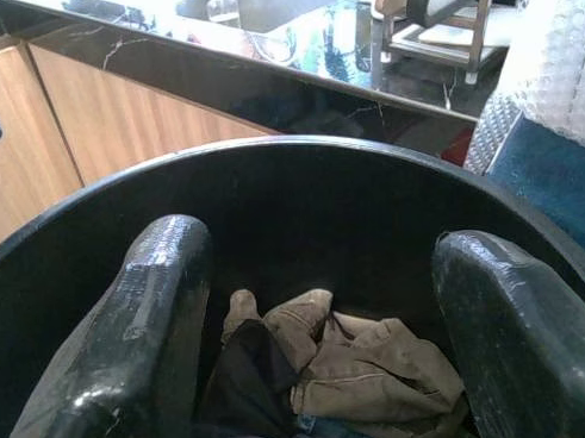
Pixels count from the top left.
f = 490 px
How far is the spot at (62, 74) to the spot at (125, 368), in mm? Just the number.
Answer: 1192
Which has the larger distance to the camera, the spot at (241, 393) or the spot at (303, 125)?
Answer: spot at (303, 125)
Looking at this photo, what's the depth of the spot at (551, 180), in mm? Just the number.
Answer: 344
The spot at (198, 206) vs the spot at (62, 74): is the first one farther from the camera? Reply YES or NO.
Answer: NO
